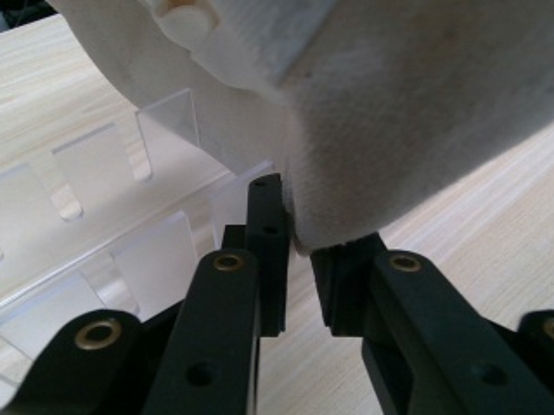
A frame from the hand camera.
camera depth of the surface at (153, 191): 20 cm
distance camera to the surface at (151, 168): 19 cm
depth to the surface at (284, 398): 16 cm
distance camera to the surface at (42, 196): 17 cm
